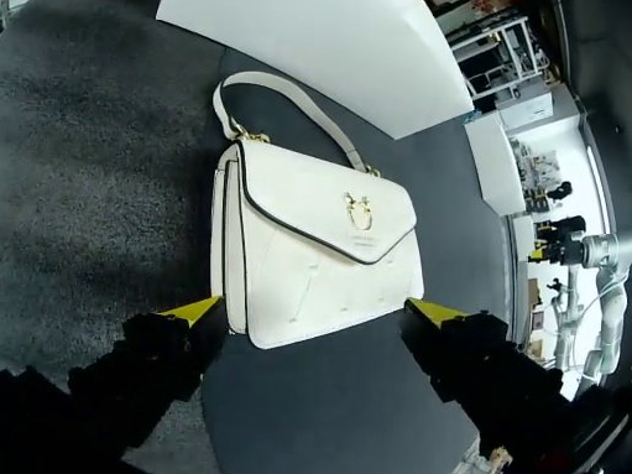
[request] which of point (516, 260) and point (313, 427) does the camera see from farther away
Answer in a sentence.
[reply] That's point (516, 260).
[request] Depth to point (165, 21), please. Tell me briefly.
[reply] About 0.162m from the camera.
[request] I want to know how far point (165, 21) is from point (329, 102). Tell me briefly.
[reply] Close to 0.226m.
